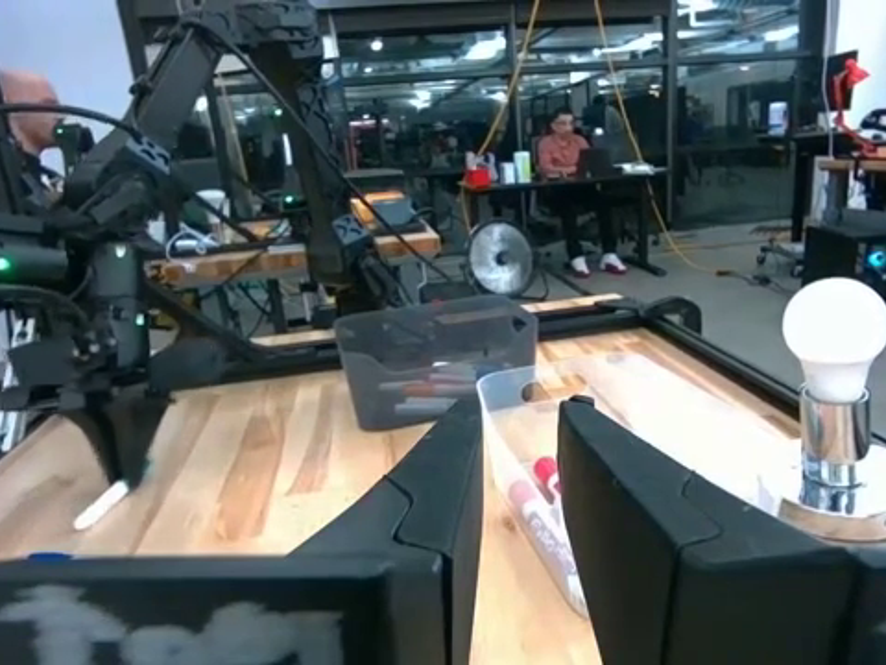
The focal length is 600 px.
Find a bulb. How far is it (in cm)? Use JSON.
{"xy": [835, 313], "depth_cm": 35.8}
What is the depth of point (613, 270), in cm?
420.0
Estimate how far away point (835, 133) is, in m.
3.46
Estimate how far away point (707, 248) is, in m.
4.64
